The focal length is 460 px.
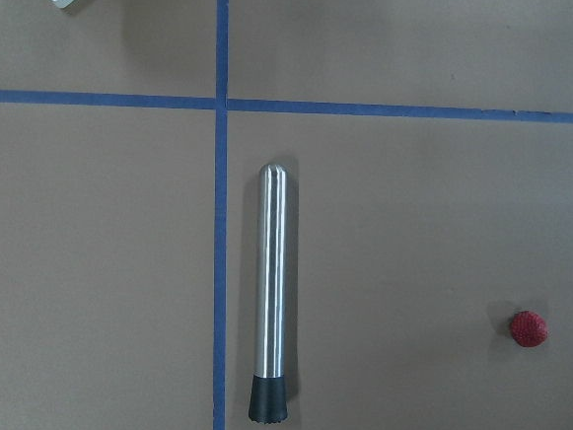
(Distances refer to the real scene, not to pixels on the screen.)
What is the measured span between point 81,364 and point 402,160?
32.0 cm

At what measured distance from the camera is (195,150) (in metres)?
0.384

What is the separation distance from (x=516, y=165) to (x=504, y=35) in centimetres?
12.0

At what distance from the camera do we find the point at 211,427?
38.5cm

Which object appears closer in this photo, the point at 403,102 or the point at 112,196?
the point at 112,196

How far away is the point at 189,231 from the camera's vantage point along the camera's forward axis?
0.383 m

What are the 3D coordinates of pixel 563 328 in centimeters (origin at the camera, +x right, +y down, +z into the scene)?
(25.9, 10.6, 42.4)

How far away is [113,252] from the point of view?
0.376 meters

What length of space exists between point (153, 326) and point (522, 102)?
15.07 inches

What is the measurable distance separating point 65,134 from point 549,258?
17.25 inches

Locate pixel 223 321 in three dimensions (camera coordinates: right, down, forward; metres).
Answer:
(-0.053, 0.089, 0.387)

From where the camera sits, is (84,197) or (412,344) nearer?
(84,197)

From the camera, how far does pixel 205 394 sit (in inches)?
15.15

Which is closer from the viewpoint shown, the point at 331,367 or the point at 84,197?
the point at 84,197

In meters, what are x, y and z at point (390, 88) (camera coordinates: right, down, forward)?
(0.091, -0.112, 0.404)

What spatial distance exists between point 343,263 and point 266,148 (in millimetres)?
120

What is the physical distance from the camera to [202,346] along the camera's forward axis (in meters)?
0.385

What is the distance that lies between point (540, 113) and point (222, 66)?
293 mm

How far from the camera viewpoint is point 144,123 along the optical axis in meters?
0.379

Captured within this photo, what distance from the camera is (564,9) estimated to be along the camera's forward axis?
42.3 centimetres

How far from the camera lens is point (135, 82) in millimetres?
378
